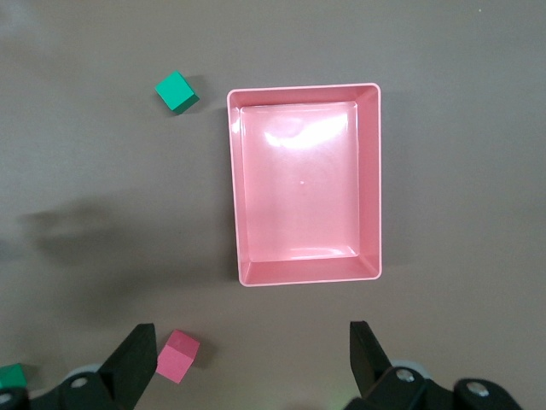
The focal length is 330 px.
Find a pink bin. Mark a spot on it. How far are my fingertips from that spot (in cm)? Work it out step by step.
Where the fingertips would meet: at (253, 326), depth ~ 16.4 cm
Pink bin: at (305, 143), depth ~ 62.1 cm
Ahead = object depth - fingertip depth = 62.1 - 16.4 = 45.7 cm
Right of the fingertips ~ 6.9 cm
Down from the fingertips ~ -17.8 cm
Total distance = sqrt(ahead**2 + right**2 + down**2) = sqrt(45.7**2 + 6.9**2 + (-17.8)**2) = 49.5 cm
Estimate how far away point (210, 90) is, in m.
0.605
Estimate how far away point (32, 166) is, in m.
0.621
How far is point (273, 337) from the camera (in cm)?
68.1
